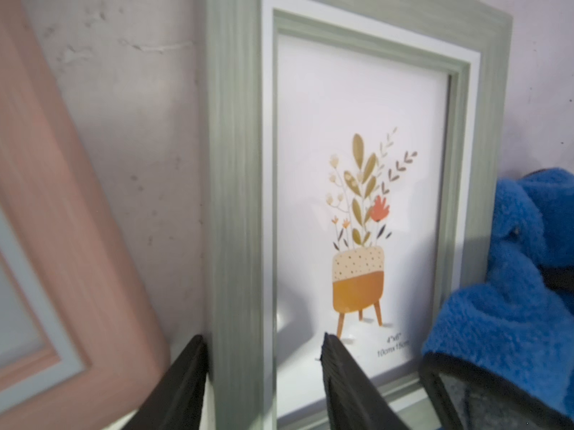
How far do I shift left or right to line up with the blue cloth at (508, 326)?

Best guess: 3.8 inches right.

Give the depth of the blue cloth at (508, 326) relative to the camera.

The depth is 3.9 inches.

